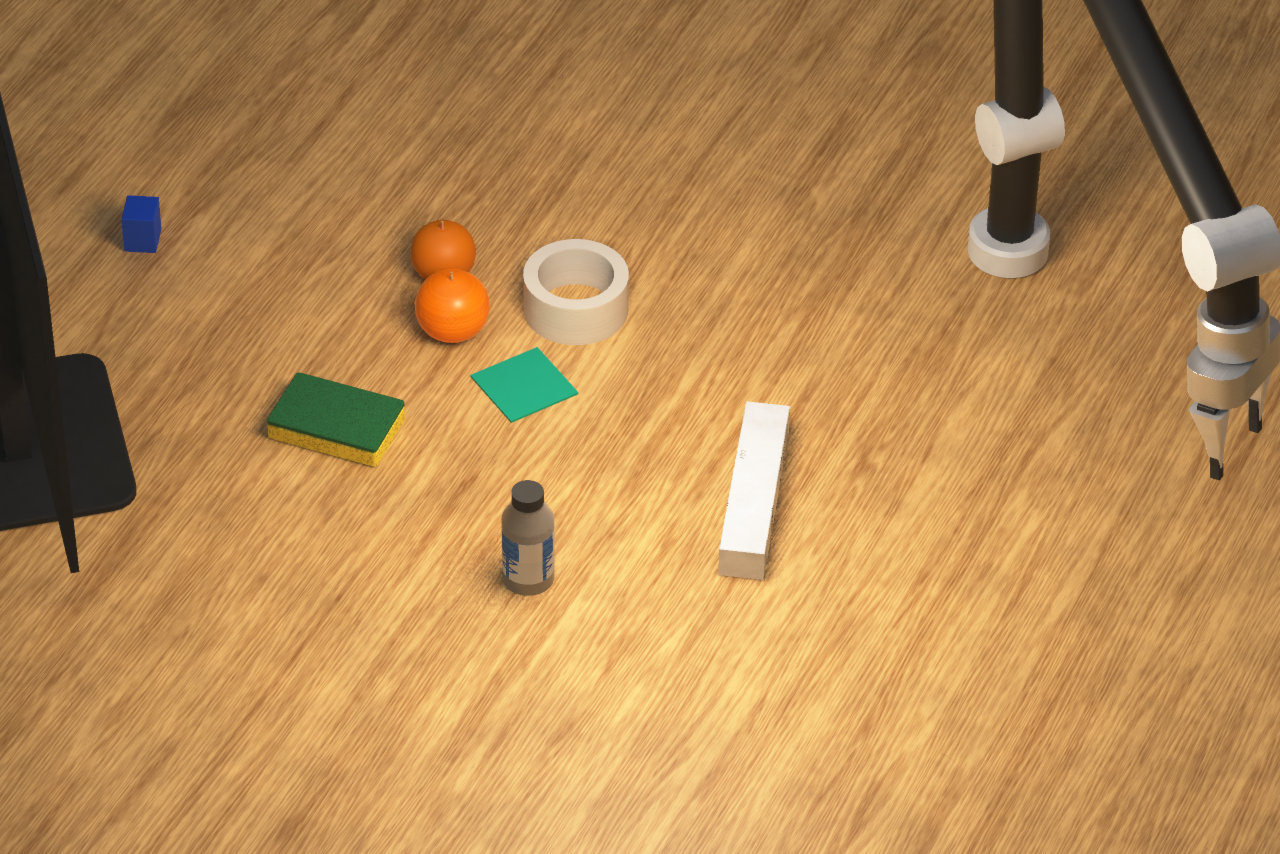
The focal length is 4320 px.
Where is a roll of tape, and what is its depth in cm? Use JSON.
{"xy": [574, 313], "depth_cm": 425.8}
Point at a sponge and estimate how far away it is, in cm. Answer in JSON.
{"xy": [336, 419], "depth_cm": 417.0}
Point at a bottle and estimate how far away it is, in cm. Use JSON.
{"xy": [527, 540], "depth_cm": 398.7}
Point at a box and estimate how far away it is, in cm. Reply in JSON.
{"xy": [754, 491], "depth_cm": 409.0}
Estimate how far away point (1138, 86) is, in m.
3.933
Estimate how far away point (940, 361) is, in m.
4.277
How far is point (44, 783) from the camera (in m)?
3.863
